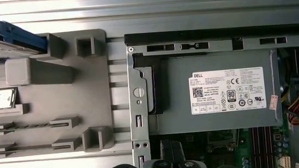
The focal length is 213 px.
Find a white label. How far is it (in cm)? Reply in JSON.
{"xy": [220, 93], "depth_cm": 21.6}
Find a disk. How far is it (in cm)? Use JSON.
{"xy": [11, 40], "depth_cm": 25.0}
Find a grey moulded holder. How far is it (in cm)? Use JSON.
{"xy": [86, 93], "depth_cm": 36.5}
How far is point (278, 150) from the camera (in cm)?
34.4
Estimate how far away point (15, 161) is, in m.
0.36
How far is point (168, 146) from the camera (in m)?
0.13
